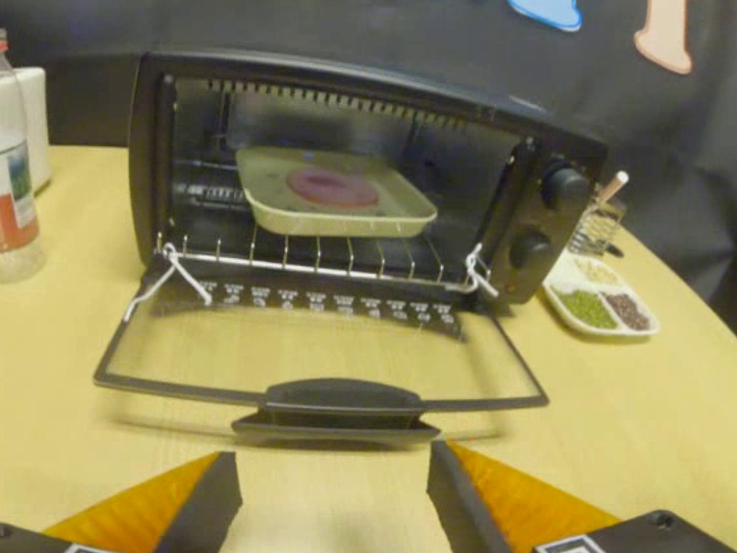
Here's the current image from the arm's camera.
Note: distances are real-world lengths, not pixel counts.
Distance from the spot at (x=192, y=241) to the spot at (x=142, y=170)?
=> 81 millimetres.
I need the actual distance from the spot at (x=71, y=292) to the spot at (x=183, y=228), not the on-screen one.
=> 118 millimetres.
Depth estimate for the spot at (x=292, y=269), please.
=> 328 millimetres.
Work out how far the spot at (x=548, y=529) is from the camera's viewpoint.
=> 83 millimetres.
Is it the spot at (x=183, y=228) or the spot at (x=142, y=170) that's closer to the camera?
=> The spot at (x=142, y=170).
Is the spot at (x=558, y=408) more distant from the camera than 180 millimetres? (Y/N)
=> Y.
